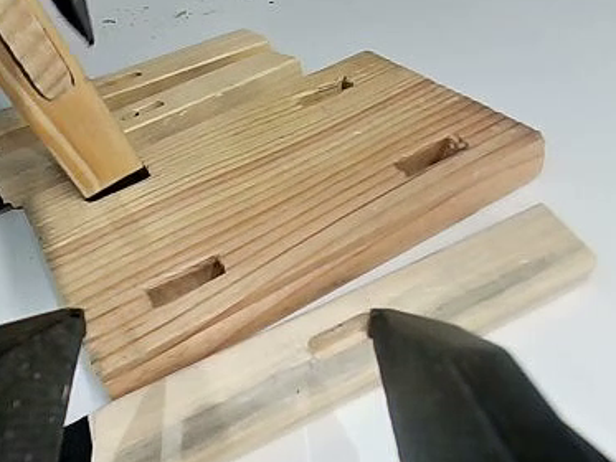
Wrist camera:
### How far back from the lens is point (x=245, y=202)? Measure in metres.
roughly 0.230m

### Along the viewing direction, how far away is point (x=329, y=325)? Measure in metres.
roughly 0.181m

### is point (x=197, y=75) more distant from the lens than point (x=463, y=276)
yes

### How big is the depth gap between point (x=540, y=263) and point (x=341, y=372)? Measure in metres.
roughly 0.029m

### How far off is point (x=109, y=289) from whoever took this picture? Measure in metres.
roughly 0.196m

### how far is point (x=197, y=75) from point (x=540, y=263) in real life
Measure in metres.
roughly 0.243m

